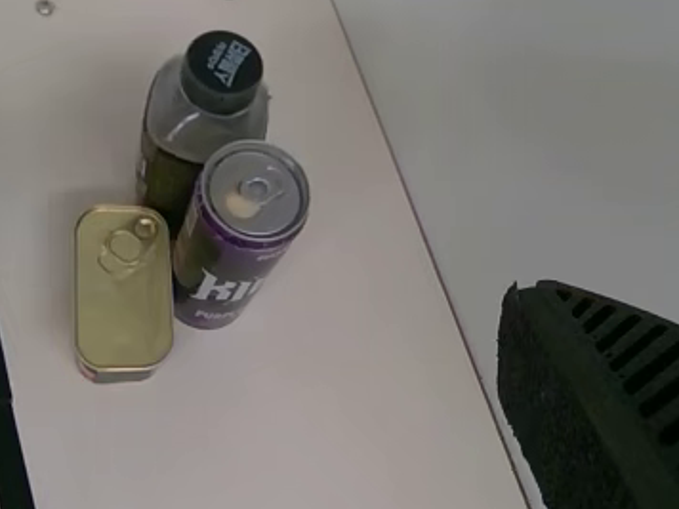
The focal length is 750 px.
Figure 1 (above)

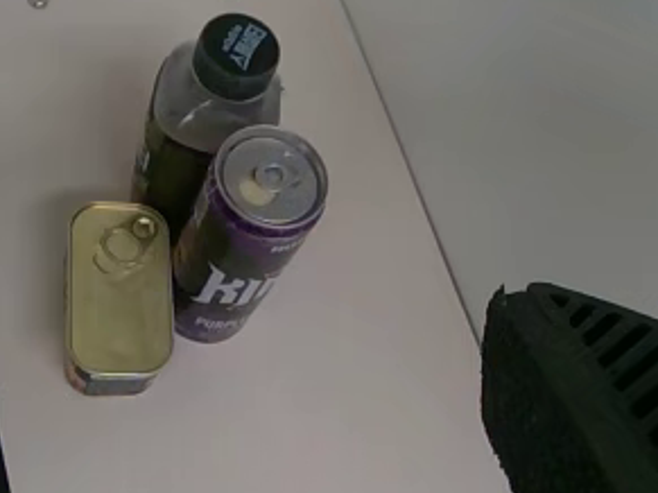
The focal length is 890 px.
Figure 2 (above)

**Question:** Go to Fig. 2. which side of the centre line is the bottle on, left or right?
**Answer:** left

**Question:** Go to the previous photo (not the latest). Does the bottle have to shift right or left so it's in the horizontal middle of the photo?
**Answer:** right

